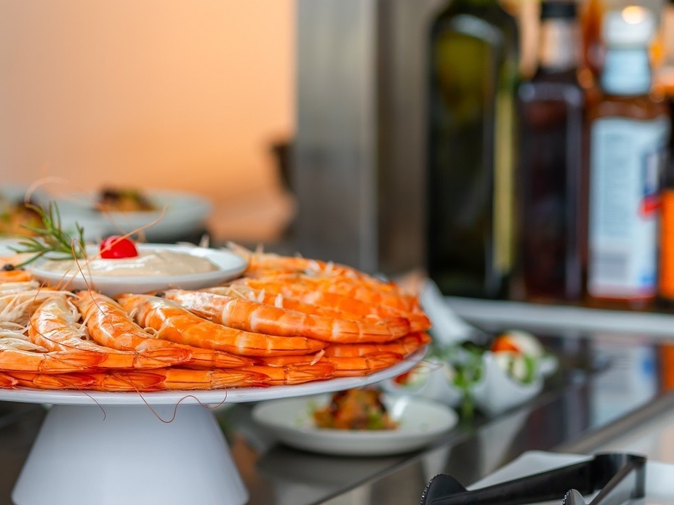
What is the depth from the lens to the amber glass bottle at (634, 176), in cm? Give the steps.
Opposite edges: (632, 6), (626, 304)
Actual span parallel to the image plane ≈ 20.3 cm
Span in pixels = √((632 − 626)² + (304 − 6)²) = 298 px
Focal length ≈ 2770 px
Depth = focal length × actual span ÷ span in pixels = 2770 × 20.3 ÷ 298 = 188.7 cm
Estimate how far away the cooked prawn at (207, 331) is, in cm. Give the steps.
Opposite edges: (116, 298), (315, 352)
Actual span parallel to the image plane ≈ 10.3 cm
Span in pixels = √((315 − 116)² + (352 − 298)²) = 206 px
Depth = focal length × actual span ÷ span in pixels = 2770 × 10.3 ÷ 206 = 138.5 cm
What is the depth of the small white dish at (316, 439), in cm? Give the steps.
Opposite edges: (254, 421), (457, 421)
Actual span parallel to the image plane ≈ 12.0 cm
Span in pixels = 457 − 254 = 203 px
Depth = focal length × actual span ÷ span in pixels = 2770 × 12.0 ÷ 203 = 163.7 cm
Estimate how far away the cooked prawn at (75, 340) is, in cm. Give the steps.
Opposite edges: (46, 299), (181, 363)
Actual span parallel to the image plane ≈ 7.5 cm
Span in pixels = √((181 − 46)² + (363 − 299)²) = 149 px
Depth = focal length × actual span ÷ span in pixels = 2770 × 7.5 ÷ 149 = 139.4 cm
